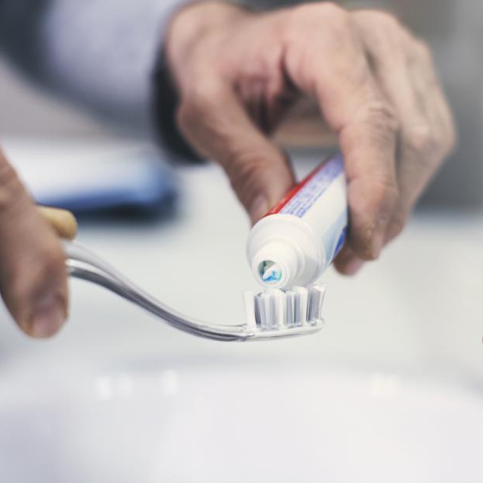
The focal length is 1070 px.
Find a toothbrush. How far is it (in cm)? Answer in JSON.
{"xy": [258, 307], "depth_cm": 38.0}
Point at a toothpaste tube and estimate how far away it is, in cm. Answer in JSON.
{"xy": [301, 230], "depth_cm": 37.6}
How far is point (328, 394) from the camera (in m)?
0.496
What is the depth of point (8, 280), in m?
0.313
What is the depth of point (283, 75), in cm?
52.7
